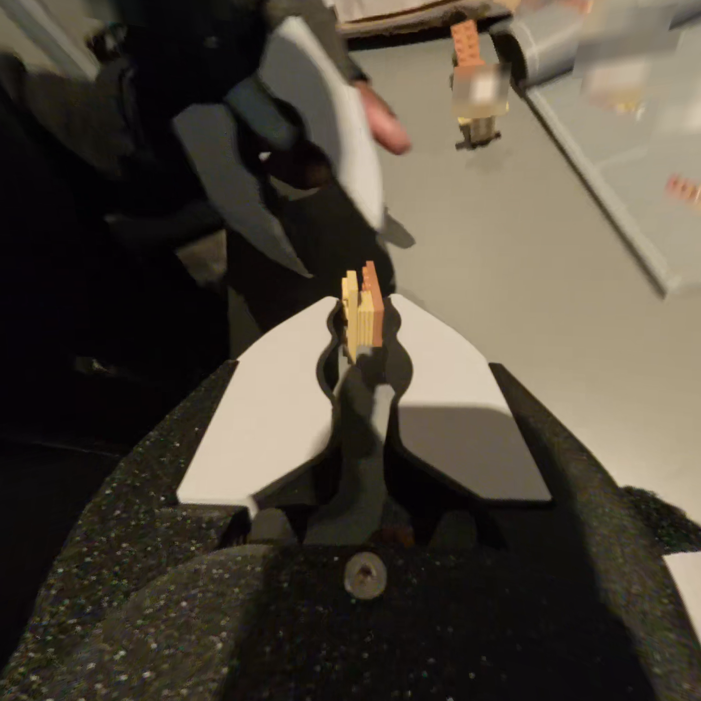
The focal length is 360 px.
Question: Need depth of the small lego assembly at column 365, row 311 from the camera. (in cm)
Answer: Roughly 12.3 centimeters from the viewpoint.

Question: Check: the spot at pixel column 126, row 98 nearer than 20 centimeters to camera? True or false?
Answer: false

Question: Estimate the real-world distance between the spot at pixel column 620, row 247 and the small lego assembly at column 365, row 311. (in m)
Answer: The distance is about 0.164 meters.

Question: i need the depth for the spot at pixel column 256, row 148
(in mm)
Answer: Depth: 166 millimeters.

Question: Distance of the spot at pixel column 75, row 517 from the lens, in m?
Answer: Roughly 0.169 meters from the viewpoint.

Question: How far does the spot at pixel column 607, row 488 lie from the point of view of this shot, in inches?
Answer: The spot at pixel column 607, row 488 sits about 2.6 inches away.

